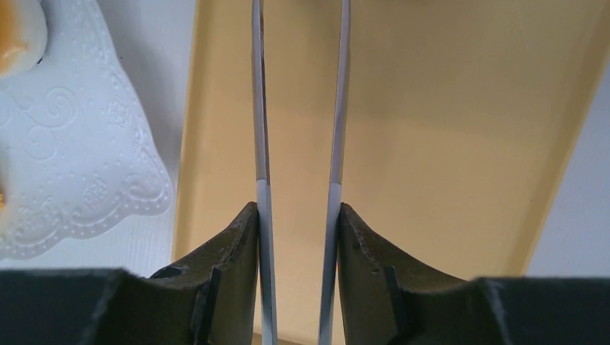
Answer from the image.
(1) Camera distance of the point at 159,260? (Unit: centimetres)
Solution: Roughly 23.3 centimetres.
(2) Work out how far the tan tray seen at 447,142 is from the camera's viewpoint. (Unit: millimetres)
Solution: Somewhere near 189 millimetres.
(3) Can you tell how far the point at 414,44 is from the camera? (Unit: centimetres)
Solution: It's about 17.9 centimetres away.
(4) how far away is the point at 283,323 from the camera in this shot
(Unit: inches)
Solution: It's about 9.1 inches away.
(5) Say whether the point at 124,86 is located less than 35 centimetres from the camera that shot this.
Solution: yes
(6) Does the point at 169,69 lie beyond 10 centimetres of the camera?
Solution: yes
